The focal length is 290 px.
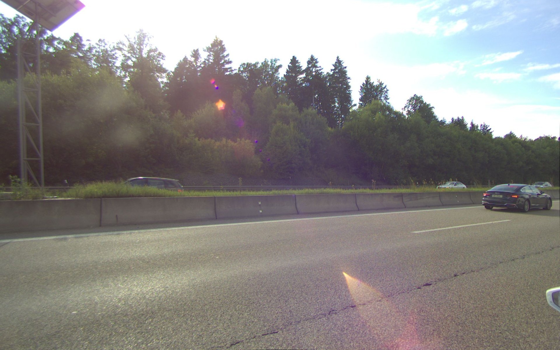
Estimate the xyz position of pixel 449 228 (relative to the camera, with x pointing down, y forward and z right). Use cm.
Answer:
(151, 886, 518)

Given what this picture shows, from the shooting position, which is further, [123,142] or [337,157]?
[337,157]

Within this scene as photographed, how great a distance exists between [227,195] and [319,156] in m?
35.7

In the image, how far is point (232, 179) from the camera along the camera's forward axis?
35.2 m

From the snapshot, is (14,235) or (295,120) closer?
(14,235)

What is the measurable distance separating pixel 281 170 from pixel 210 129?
2125cm

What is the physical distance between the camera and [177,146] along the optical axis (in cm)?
3358

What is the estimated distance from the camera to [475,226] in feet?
29.2

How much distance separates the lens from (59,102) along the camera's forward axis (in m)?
24.6

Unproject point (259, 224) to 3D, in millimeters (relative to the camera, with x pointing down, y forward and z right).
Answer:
(1414, 8891, -704)

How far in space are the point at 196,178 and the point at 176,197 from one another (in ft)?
79.6

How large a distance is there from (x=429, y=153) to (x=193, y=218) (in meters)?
54.8

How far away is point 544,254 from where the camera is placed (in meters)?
5.89

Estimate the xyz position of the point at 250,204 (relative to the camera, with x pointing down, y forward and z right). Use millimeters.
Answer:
(1021, 11188, -1250)

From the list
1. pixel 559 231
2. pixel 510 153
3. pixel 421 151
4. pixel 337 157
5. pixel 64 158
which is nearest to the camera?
pixel 559 231

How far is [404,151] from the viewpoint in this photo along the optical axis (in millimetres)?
48328

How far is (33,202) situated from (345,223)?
900 centimetres

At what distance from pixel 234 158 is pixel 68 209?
28906 mm

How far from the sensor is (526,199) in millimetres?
14811

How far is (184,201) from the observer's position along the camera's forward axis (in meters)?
9.88

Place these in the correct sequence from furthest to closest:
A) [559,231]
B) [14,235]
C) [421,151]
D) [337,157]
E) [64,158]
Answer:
[421,151]
[337,157]
[64,158]
[559,231]
[14,235]

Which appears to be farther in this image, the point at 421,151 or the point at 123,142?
the point at 421,151

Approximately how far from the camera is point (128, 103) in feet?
87.1
